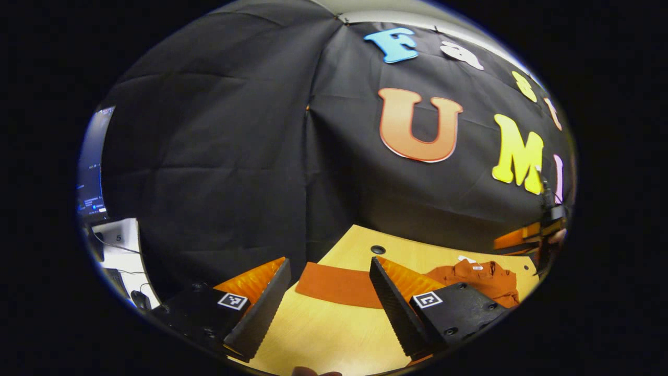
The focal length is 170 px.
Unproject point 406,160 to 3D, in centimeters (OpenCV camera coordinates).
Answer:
(25.2, -12.0, 52.3)

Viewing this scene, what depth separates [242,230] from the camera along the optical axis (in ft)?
1.710

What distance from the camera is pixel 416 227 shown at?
0.578m

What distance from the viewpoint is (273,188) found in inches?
22.50

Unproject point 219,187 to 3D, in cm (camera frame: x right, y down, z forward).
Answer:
(-35.5, -1.2, 44.1)

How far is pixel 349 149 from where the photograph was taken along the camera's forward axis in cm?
58.5

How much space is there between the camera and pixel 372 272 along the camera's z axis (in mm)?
130

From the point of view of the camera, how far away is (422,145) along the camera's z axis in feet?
1.613

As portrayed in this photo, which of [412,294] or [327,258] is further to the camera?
[327,258]

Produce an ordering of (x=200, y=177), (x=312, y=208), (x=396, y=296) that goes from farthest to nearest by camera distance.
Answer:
(x=312, y=208)
(x=200, y=177)
(x=396, y=296)

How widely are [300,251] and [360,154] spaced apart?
527 mm

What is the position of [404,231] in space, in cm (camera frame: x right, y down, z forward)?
(28.9, 18.4, 60.7)

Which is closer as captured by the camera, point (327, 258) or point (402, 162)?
point (327, 258)

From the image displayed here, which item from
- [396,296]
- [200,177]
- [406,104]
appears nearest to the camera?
[396,296]

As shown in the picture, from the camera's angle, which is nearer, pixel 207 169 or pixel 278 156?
pixel 207 169

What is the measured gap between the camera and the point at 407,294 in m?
0.076

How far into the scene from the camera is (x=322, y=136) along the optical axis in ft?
1.978

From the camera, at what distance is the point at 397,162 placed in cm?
53.7

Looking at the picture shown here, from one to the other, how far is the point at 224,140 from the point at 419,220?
0.744 m

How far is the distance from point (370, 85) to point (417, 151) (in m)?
0.340

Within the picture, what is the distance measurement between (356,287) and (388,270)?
0.286 metres

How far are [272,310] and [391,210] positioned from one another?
586mm

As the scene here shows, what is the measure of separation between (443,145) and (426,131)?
0.083 meters
